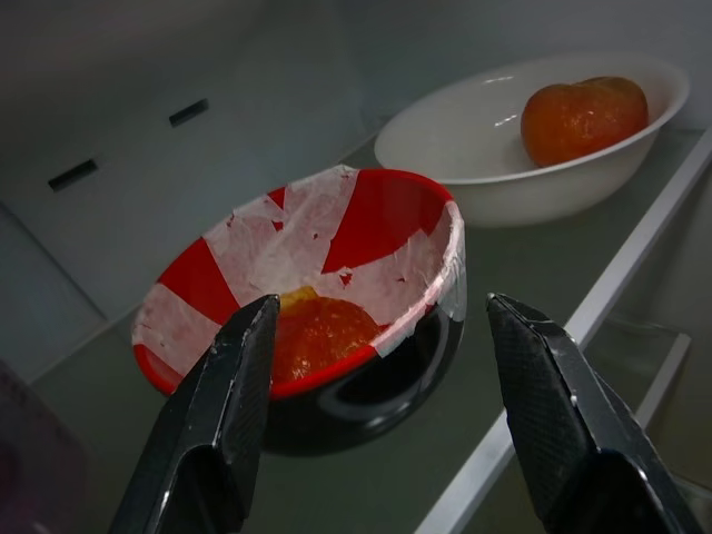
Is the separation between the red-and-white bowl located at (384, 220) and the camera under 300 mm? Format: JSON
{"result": true}

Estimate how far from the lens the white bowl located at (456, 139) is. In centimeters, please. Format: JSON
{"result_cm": 33.4}

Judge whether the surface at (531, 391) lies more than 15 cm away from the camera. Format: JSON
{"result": false}

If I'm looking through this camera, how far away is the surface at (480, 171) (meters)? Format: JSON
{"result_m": 0.320}

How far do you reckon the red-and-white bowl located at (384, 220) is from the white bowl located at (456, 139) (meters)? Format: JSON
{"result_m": 0.143}

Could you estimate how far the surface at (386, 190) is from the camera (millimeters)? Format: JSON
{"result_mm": 218}

